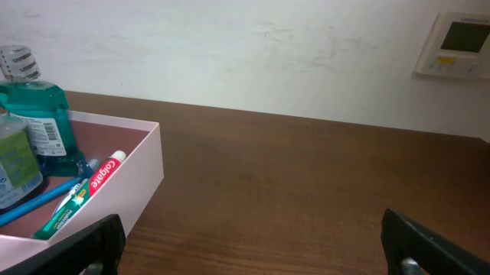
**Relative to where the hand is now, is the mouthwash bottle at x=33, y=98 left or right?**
left

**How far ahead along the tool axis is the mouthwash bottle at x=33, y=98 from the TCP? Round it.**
about 0.21 m

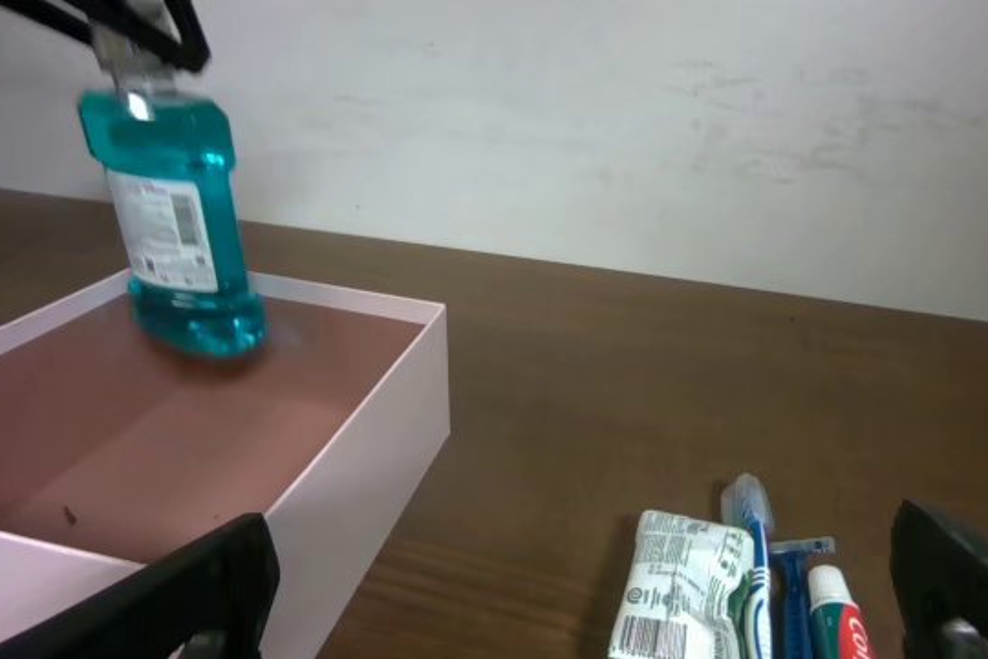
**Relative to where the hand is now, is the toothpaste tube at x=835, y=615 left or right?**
right

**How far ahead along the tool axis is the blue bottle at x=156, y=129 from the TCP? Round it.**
about 0.20 m

